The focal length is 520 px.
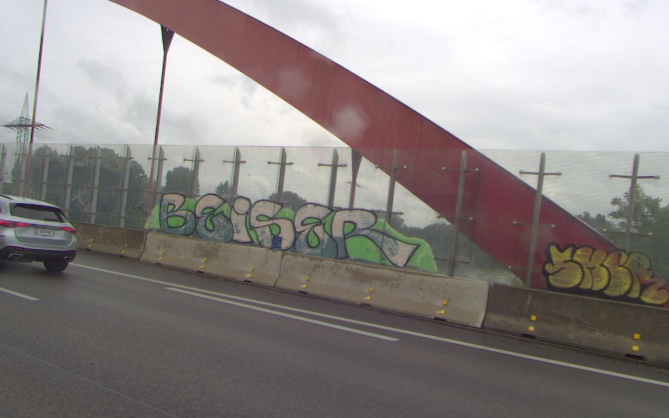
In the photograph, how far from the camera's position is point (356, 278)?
13502mm

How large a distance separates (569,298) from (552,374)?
3.51 m

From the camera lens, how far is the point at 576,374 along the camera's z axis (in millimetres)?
7933

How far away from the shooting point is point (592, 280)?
37.7ft

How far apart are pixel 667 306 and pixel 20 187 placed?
26.5 m

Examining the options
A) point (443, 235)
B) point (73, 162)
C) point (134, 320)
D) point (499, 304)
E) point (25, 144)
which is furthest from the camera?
point (25, 144)

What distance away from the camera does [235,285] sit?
580 inches

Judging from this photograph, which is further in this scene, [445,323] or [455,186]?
[455,186]

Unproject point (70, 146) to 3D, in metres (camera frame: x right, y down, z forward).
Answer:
(-11.54, -2.62, 23.29)

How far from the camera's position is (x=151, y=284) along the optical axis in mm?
12548

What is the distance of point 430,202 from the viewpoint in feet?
47.4

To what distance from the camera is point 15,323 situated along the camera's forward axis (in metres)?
6.57

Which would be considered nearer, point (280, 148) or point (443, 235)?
point (443, 235)

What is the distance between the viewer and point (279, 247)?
1551 centimetres

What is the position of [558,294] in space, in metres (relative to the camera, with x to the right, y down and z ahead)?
(4.75, 1.75, 10.84)

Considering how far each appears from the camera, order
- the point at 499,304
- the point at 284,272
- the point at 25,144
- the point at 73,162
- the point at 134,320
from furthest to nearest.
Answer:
the point at 25,144 → the point at 73,162 → the point at 284,272 → the point at 499,304 → the point at 134,320

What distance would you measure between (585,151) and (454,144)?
3.47 metres

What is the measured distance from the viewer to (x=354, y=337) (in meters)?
8.75

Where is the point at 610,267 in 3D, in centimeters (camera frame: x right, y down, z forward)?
(610, 124, 1134)

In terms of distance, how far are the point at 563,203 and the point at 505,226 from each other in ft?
4.93

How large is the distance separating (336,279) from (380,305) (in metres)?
1.55

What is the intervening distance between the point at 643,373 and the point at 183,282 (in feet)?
35.3
